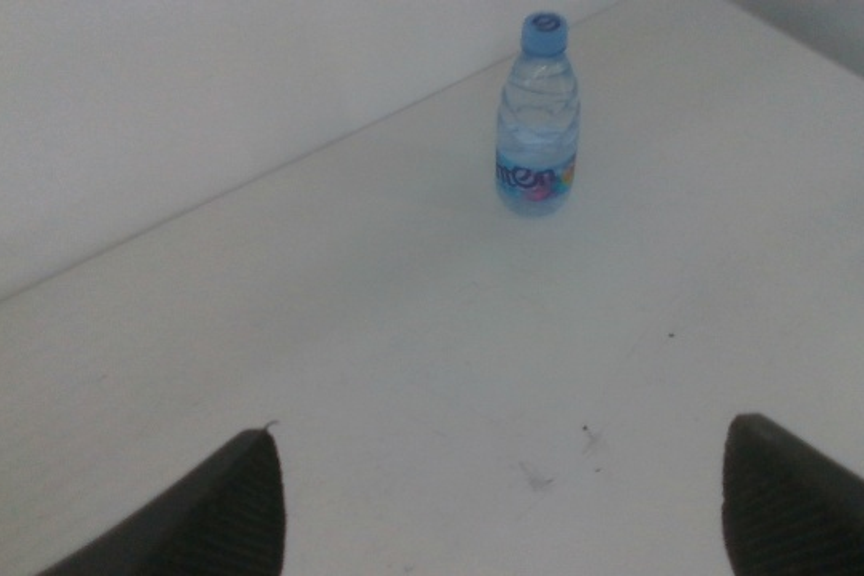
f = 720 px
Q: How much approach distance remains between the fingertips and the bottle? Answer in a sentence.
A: Only counting the approach direction, the bottle is forward of the fingertip plane by 0.439 meters.
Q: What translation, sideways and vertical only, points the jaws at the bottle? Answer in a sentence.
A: To aim the arm at the bottle, jog it 0.039 meters right and 0.004 meters up.
